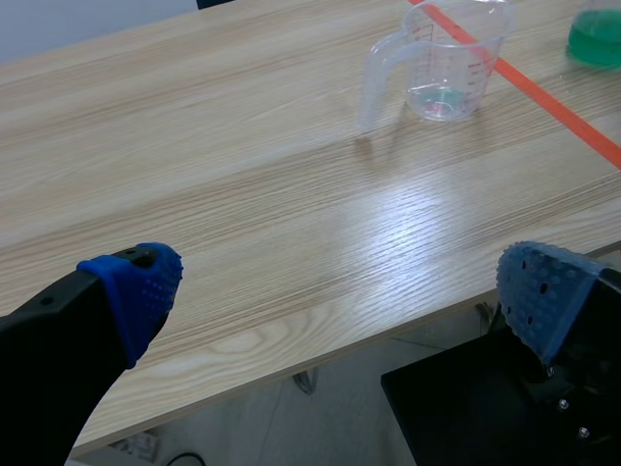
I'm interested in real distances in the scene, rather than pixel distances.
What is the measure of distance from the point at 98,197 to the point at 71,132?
0.420 feet

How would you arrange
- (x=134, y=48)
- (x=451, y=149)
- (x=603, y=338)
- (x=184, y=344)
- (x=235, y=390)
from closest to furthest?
1. (x=603, y=338)
2. (x=235, y=390)
3. (x=184, y=344)
4. (x=451, y=149)
5. (x=134, y=48)

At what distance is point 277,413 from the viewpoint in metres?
0.91

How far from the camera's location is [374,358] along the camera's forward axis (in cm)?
96.6

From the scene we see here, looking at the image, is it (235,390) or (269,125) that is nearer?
(235,390)

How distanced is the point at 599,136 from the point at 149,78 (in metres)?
0.51

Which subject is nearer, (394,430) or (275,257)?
(275,257)

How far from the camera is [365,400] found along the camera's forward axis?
2.983ft

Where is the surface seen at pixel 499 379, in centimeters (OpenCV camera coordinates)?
(21.8, 17.0, 45.7)

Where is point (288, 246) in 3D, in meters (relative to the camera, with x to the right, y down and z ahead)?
(-0.019, 0.011, 0.332)

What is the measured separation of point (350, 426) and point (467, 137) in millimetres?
720

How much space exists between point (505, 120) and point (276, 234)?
9.97 inches

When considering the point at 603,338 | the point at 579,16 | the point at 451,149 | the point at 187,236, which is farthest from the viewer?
the point at 579,16

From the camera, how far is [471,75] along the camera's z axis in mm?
357

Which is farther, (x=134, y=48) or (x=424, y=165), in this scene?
(x=134, y=48)

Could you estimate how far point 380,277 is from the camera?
0.30 meters

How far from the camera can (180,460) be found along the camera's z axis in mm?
871

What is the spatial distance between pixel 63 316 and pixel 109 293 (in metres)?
0.01

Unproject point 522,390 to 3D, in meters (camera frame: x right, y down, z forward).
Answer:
(0.239, 0.177, 0.444)

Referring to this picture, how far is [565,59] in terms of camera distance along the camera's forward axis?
446 mm

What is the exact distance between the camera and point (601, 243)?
0.30 meters

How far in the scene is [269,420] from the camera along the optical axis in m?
0.90

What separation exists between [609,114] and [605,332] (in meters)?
0.40
